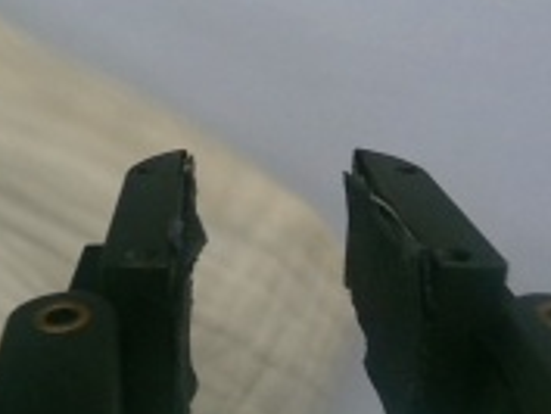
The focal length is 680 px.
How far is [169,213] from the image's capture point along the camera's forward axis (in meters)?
0.085

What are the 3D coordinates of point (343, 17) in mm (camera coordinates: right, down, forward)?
(25, -72, 256)

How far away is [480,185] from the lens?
0.225 m

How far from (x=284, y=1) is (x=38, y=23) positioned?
9.3 centimetres

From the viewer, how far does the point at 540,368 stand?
0.066 metres

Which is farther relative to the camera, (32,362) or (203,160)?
(203,160)

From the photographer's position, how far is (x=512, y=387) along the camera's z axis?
0.070 m

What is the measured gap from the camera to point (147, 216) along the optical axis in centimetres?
8.5

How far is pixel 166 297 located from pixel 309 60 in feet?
0.599

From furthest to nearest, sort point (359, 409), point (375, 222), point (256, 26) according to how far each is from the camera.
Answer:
1. point (256, 26)
2. point (359, 409)
3. point (375, 222)

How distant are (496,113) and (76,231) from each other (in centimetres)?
14.7

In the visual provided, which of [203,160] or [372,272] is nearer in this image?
[372,272]

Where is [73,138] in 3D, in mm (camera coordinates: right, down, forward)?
(-68, -23, 221)

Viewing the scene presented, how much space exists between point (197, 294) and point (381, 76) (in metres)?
0.104

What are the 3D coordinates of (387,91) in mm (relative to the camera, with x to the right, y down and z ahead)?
(39, -41, 240)

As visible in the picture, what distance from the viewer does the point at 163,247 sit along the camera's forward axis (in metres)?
0.078

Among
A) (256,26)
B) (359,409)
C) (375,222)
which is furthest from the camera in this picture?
(256,26)

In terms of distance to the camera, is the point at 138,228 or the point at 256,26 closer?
the point at 138,228

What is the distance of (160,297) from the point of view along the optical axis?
7.4 cm

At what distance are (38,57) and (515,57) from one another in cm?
17.3

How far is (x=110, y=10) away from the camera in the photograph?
249 millimetres

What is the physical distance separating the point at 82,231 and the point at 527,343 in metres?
0.160

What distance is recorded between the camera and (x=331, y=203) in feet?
0.714
